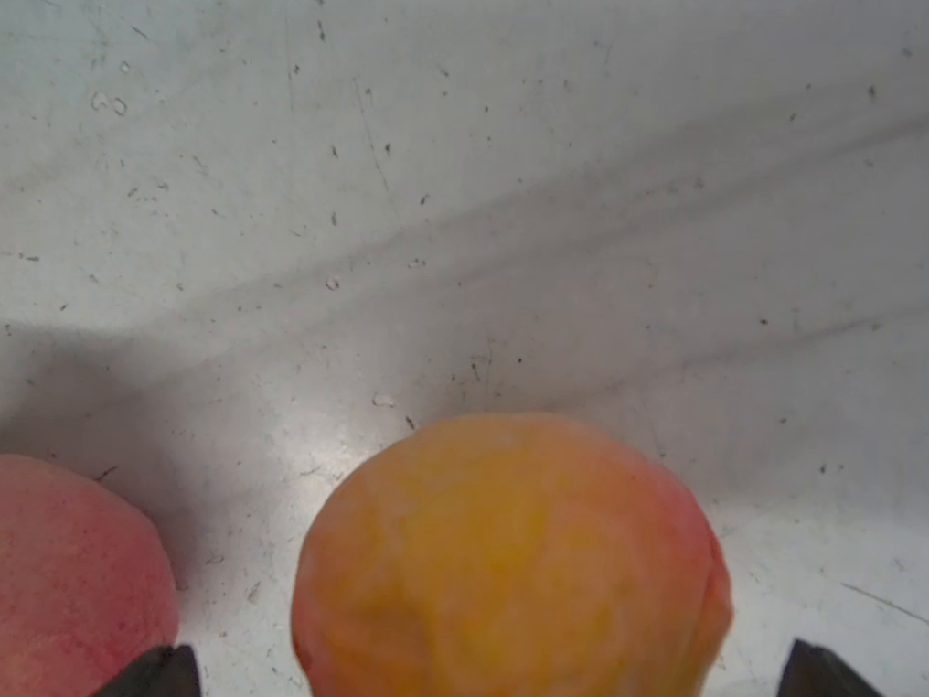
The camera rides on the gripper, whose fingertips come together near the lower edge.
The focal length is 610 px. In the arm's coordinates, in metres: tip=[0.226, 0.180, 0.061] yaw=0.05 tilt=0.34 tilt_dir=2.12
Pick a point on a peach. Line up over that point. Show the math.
Peach: at (515, 584)
Going straight down, the gripper lands at: (497, 682)
Offset right in the image ≈ 0.003 m
Offset up in the image ≈ 0.022 m
Image right, in the arm's axes = (cos(yaw), sin(yaw)) = (cos(0.05), sin(0.05)) = (0.999, 0.050)
Image up, in the arm's axes = (-sin(yaw), cos(yaw)) = (-0.050, 0.999)
Move = offset right × image right + offset up × image up = 0.003 × (0.999, 0.050) + 0.022 × (-0.050, 0.999) = (0.002, 0.022) m
New position = tip + move = (0.226, 0.180) + (0.002, 0.022) = (0.228, 0.202) m
Length of the move = √(0.002² + 0.022²) = 0.022 m
Already lined up (within 0.02 m)? 0.022 ≥ 0.02, so no
